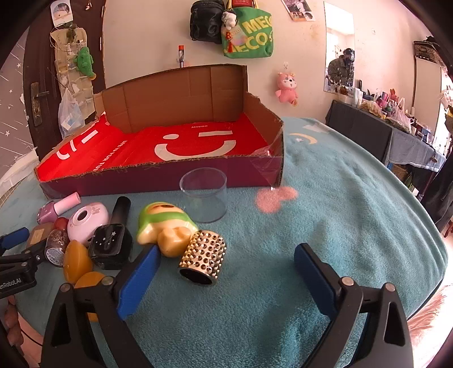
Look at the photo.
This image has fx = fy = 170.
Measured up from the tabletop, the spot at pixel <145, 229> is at 2.6cm.
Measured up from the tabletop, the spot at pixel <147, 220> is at 2.8cm.
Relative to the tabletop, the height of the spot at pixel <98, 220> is 1.9cm.
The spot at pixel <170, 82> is 11.7cm above the tabletop.
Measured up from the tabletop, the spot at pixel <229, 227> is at 0.0cm.
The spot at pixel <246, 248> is 0.0cm above the tabletop.
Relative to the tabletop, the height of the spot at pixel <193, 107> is 5.0cm.
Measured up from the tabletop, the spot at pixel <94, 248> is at 1.8cm.
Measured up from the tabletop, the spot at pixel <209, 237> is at 2.1cm.
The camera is 11.1cm above the tabletop.
